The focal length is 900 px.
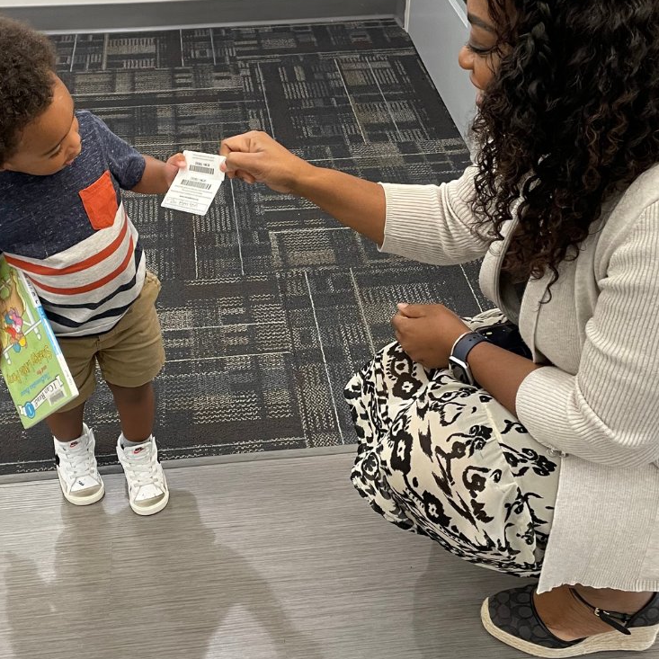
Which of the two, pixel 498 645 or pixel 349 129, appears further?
pixel 349 129

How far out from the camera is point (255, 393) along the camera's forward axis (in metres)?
1.78

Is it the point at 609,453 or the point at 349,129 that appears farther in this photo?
the point at 349,129

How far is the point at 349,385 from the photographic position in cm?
139

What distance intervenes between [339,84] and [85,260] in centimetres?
177

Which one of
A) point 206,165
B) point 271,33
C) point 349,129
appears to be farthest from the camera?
point 271,33

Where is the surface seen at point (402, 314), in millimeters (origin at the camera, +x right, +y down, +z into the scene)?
(104, -23, 1299)

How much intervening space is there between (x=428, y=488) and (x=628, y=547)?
0.81 ft

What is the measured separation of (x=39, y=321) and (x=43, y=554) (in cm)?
48

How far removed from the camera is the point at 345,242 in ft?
7.14

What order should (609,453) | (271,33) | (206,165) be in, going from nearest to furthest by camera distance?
1. (609,453)
2. (206,165)
3. (271,33)

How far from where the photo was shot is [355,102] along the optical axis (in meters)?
2.73

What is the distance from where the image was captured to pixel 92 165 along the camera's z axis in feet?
3.95

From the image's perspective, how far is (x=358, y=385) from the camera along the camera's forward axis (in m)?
1.37

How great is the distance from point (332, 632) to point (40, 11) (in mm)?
2479

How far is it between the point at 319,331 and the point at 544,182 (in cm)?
97

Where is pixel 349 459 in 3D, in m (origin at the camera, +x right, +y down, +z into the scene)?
(0.03, 0.23, 1.64)

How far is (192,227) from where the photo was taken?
2214 mm

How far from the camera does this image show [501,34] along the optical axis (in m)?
0.95

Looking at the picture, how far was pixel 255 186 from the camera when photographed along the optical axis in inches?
93.3

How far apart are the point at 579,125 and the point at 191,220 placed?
144 cm

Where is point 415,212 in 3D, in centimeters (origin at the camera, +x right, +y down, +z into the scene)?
(13, -18, 136)

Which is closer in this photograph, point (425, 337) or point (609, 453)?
point (609, 453)
